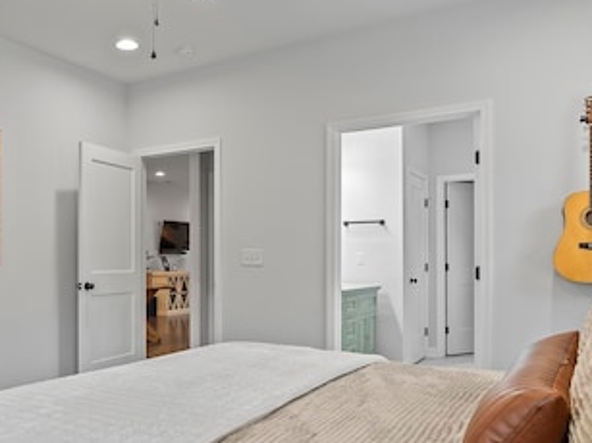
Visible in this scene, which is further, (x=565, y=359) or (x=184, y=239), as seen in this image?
(x=184, y=239)

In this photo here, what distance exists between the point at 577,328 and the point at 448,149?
11.6ft

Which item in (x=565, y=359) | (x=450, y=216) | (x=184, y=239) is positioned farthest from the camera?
(x=184, y=239)

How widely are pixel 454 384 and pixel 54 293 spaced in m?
3.09

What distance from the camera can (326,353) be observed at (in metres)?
2.68

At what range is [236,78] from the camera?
182 inches

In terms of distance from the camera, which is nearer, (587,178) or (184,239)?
(587,178)

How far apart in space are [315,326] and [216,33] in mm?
2169

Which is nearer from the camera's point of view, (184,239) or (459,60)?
(459,60)

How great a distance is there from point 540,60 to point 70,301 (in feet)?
11.6

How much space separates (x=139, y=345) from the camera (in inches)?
192

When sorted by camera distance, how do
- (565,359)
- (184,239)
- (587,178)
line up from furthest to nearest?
(184,239)
(587,178)
(565,359)

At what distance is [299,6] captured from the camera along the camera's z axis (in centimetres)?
378

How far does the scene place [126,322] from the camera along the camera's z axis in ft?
15.4

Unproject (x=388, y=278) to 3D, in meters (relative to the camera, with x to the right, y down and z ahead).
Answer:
(0.86, 0.58, 6.13)

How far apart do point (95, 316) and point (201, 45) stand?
221 cm

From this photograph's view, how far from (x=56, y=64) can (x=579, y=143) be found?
354 centimetres

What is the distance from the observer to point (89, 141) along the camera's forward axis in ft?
15.2

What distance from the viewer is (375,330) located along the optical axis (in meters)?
6.01

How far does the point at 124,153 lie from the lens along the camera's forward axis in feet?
15.8

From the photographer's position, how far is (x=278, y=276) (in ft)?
14.4

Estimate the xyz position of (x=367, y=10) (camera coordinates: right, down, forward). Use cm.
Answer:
(41, -133, 394)

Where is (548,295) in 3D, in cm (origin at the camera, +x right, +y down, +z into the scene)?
(139, 43, 371)
